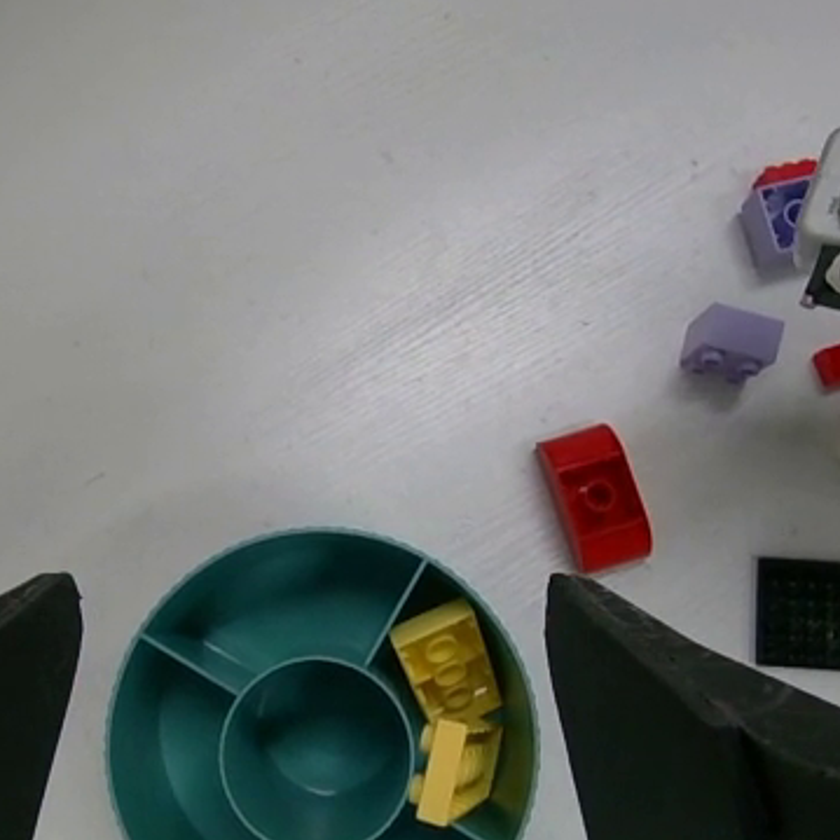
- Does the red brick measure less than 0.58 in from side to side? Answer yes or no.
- no
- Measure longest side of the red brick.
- 2.4 in
